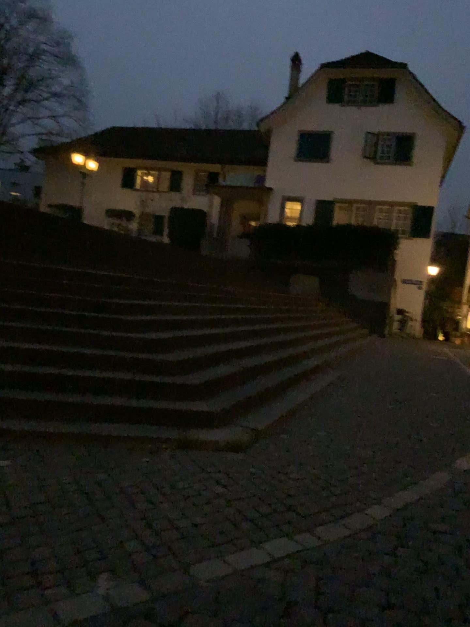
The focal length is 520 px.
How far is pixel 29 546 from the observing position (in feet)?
8.05

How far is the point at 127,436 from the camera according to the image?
13.1ft

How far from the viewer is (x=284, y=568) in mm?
2533

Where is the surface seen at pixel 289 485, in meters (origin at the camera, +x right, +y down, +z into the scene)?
(0.37, 1.21, 3.55)

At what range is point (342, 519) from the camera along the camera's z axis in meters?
3.16

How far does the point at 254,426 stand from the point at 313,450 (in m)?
0.55

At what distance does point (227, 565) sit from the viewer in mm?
2500

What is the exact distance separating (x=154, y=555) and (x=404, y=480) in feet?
7.08

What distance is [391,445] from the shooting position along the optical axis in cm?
464

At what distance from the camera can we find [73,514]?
2.80 metres

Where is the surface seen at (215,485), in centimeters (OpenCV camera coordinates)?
(-12, 115, 338)

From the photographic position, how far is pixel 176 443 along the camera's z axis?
158 inches

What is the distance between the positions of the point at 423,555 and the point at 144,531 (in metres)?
1.47

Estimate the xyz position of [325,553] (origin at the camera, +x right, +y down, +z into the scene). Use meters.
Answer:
(0.48, 1.29, 2.72)

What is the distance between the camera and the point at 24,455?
3504 millimetres
